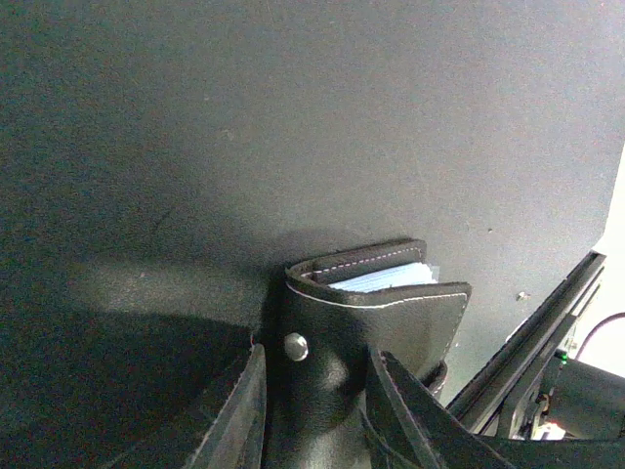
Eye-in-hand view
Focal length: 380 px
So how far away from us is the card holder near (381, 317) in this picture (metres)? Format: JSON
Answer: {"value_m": 0.092}
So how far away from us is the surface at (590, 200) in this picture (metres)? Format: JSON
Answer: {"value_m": 0.385}
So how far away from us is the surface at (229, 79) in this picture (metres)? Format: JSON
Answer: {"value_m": 0.078}
